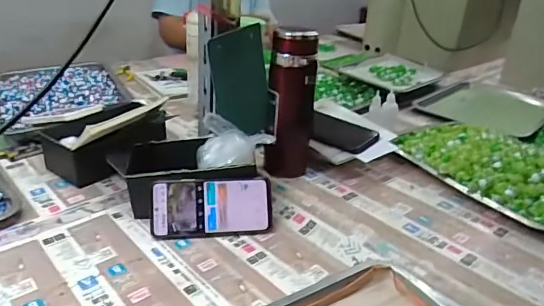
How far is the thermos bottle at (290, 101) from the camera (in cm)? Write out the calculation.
Edge pixels: (296, 26), (284, 178)
Physical size across the view ≈ 23.8 cm
Size in pixels = √((296 - 284)² + (178 - 26)²) = 152 px
Focal length ≈ 460 px
Depth = focal length × physical size / size in pixels = 460 × 23.8 / 152 = 72.0 cm
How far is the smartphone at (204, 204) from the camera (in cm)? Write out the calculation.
Edge pixels: (150, 210), (271, 205)
Physical size across the view ≈ 16.8 cm
Size in pixels = √((271 - 150)² + (210 - 205)²) = 121 px
Depth = focal length × physical size / size in pixels = 460 × 16.8 / 121 = 63.9 cm
